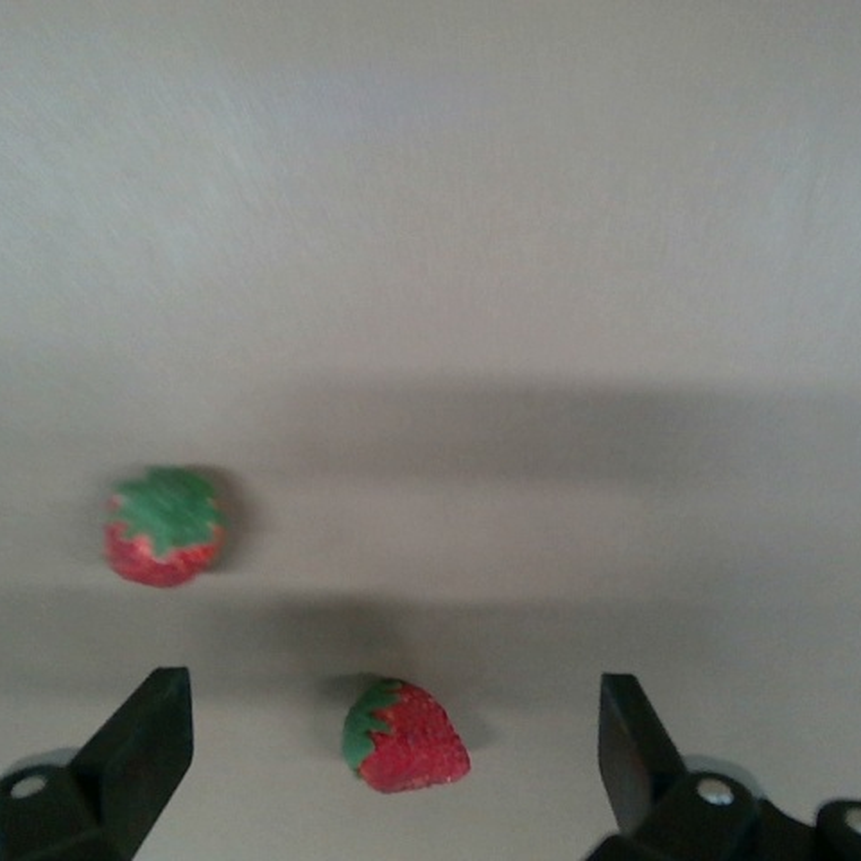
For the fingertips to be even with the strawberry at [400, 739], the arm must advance 4.2 cm.
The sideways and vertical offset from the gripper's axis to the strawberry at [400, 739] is 0.3 cm left and 3.9 cm down.
